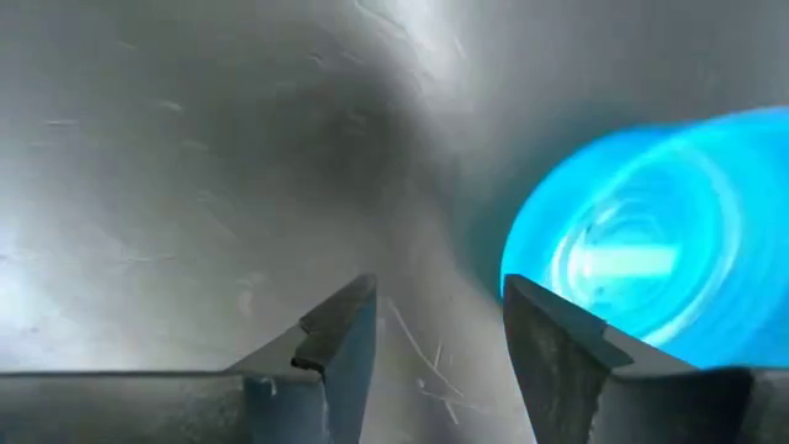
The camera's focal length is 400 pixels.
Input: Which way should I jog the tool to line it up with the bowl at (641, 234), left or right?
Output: right
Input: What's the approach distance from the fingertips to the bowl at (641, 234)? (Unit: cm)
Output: about 3 centimetres
